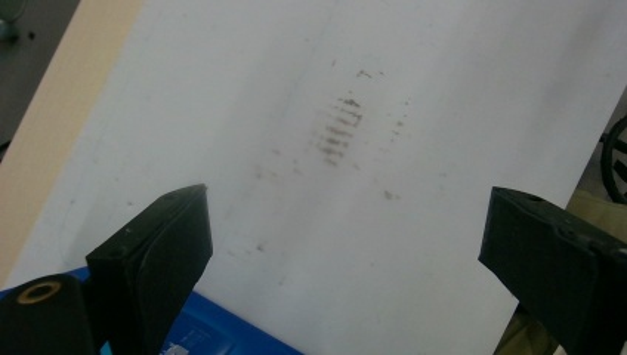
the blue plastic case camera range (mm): 305
